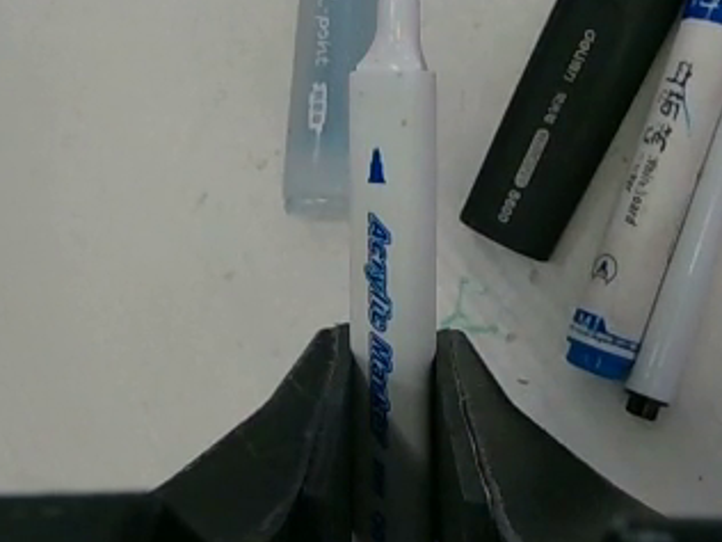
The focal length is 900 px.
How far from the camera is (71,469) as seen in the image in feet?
0.884

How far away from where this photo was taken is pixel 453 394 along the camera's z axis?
0.110 m

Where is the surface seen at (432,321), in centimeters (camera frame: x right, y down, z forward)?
(1.0, 0.7, 12.6)

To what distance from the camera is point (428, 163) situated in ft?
0.398

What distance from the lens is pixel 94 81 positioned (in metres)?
0.280

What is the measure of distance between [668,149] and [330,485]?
129mm

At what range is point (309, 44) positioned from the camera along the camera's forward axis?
233 millimetres

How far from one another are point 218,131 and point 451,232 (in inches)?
3.07

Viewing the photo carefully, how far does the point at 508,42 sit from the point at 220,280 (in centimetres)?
10.2

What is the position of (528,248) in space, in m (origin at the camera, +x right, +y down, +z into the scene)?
(0.038, -0.005, 0.204)

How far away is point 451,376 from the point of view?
0.116 m

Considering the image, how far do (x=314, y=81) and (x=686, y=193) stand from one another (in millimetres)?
97

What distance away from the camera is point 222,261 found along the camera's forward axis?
253mm

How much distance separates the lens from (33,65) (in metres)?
0.292

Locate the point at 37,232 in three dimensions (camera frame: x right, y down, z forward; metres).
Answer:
(-0.101, -0.012, 0.285)

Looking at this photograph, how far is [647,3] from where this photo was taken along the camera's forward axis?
19.2cm

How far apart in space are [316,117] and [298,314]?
5.2 centimetres

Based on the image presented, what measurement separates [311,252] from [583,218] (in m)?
0.073

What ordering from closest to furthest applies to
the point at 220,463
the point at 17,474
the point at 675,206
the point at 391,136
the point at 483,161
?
the point at 220,463 → the point at 391,136 → the point at 675,206 → the point at 483,161 → the point at 17,474

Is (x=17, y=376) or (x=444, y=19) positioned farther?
(x=17, y=376)

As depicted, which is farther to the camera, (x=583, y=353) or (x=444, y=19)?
(x=444, y=19)

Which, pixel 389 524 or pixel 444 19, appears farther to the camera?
pixel 444 19

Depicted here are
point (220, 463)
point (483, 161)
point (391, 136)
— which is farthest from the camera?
point (483, 161)
